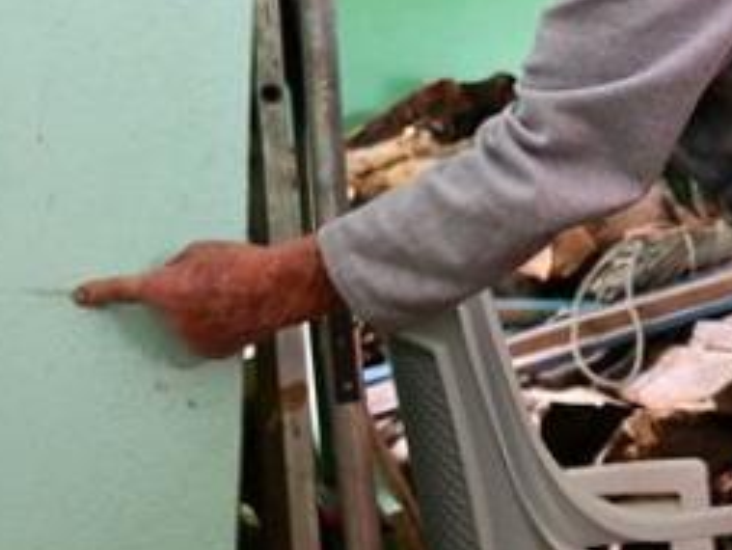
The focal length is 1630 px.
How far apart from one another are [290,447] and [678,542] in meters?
0.45

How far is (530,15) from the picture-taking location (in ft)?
15.1

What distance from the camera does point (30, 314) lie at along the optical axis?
1367 mm

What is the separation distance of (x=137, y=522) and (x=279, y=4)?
1.76 feet

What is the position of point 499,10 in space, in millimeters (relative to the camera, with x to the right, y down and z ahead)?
(373, -748, 4578)

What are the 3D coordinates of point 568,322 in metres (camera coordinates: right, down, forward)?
(0.34, 0.08, 2.72)

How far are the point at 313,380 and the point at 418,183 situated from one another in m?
0.55

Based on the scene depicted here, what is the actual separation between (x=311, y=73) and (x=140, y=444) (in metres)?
0.42

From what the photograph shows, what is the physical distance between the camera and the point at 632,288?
9.02 feet

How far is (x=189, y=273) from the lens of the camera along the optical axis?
1331 mm

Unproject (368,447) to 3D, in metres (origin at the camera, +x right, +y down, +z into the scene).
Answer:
(0.00, 0.18, 1.71)

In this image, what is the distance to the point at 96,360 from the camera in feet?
4.52

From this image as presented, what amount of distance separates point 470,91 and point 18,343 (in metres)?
2.44

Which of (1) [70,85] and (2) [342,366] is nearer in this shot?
(1) [70,85]

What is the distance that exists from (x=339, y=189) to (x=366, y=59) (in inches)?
117

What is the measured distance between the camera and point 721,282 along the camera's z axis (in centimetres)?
274

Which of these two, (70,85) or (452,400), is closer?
(70,85)

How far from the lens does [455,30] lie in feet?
14.9

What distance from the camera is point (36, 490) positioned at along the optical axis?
4.51ft

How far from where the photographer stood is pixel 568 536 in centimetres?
163
